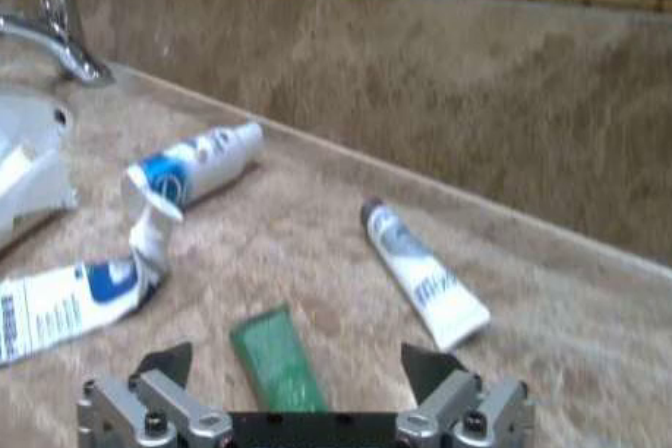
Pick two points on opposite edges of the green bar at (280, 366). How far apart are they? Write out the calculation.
True size ≈ 3.3 cm
Edge pixels: (247, 380), (307, 356)
Size in pixels = √((307 - 247)² + (380 - 356)²) = 65 px
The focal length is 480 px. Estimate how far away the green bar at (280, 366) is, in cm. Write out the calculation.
Depth = focal length × true size / size in pixels = 480 × 3.3 / 65 = 24.4 cm
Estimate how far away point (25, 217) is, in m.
0.365
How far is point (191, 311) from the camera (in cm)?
30.4
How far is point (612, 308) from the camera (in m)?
0.293
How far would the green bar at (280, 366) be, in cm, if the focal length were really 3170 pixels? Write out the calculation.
Depth = focal length × true size / size in pixels = 3170 × 3.3 / 65 = 160.9 cm
